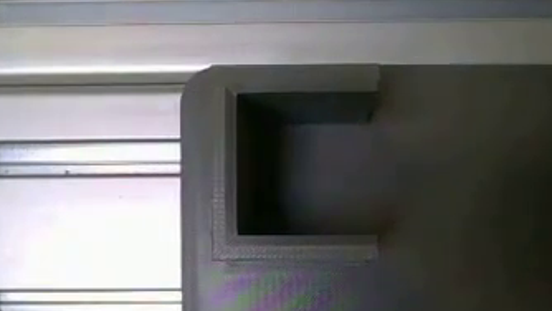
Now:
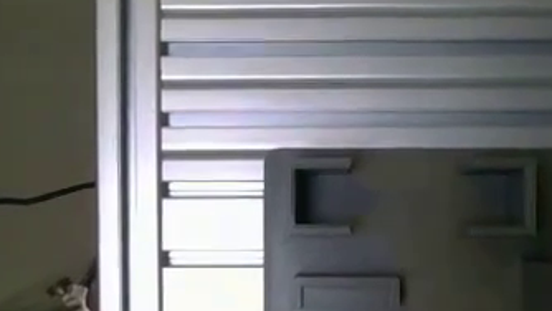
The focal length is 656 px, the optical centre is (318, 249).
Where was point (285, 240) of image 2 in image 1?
[228, 270]
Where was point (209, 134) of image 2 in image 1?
[66, 41]
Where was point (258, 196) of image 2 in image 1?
[173, 172]
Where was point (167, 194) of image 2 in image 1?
out of view
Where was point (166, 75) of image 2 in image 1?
out of view
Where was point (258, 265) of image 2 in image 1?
out of view
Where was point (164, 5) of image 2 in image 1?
out of view
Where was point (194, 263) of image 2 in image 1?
out of view
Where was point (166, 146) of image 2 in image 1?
out of view
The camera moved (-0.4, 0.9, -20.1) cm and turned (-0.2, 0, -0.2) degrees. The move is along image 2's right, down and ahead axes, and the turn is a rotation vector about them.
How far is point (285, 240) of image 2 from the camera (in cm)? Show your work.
Same point in image 1: (228, 270)
Lens distortion: small
Without the rotation = (228, 270) rotated by (0.2, 0, 0.2) degrees = (228, 267)
Disparity in x = 228 - 285 = -57 px
Pixels from centre = 228 - 318 = -90 px
Depth = (focal length * move right - pixels from centre * move ahead) / disparity = (656 * (-0.4) - (-90) * (-20.1)) / (-57) = (-262.4 - 1809) / (-57) = -2071.4 / (-57) = 36.3 cm
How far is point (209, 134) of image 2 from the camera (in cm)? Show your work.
Same point in image 1: (66, 41)
Lens distortion: small
Without the rotation = (66, 41) rotated by (0.2, 0, 0.2) degrees = (66, 38)
Disparity in x = 66 - 209 = -143 px
Pixels from centre = 66 - 318 = -252 px
Depth = (focal length * move right - pixels from centre * move ahead) / disparity = (656 * (-0.4) - (-252) * (-20.1)) / (-143) = (-262.4 - 5065.2) / (-143) = -5327.6 / (-143) = 37.3 cm
